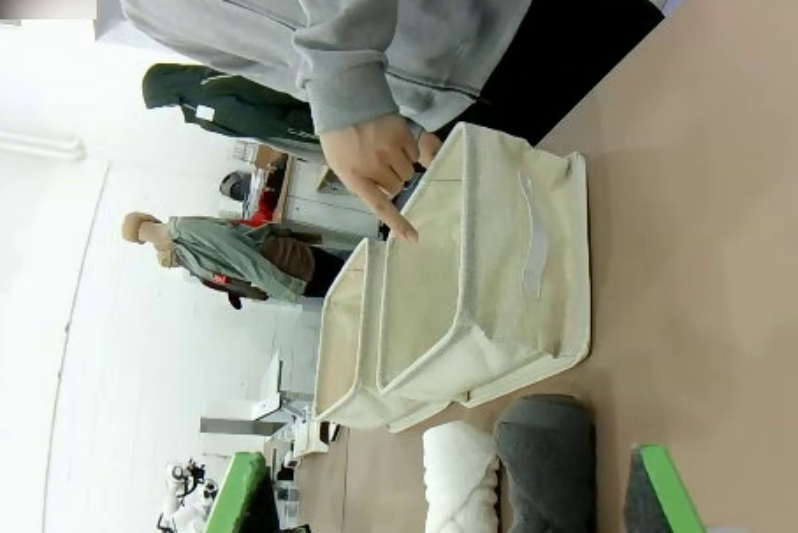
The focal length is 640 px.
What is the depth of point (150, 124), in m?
5.423
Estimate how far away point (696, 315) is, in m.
0.445
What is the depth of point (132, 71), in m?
4.703
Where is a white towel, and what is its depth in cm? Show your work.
Location: (463, 523)
Edge pixels: (426, 525), (498, 525)
Apparent size = 498 - 426 = 72 px
Real size: about 7.4 cm
Depth = focal length * real size / apparent size = 640 * 7.4 / 72 = 65.8 cm
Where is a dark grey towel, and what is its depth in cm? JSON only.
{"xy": [544, 435], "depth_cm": 50.9}
